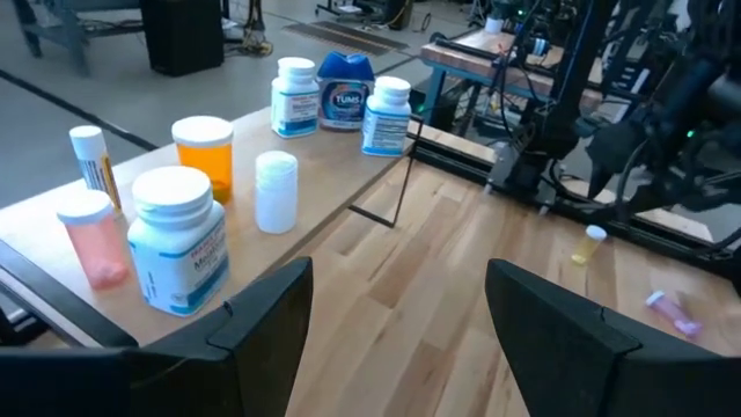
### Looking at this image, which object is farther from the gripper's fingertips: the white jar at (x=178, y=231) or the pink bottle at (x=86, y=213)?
the pink bottle

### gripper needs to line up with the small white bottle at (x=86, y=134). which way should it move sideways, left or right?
left

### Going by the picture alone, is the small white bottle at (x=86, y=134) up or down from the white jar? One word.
up

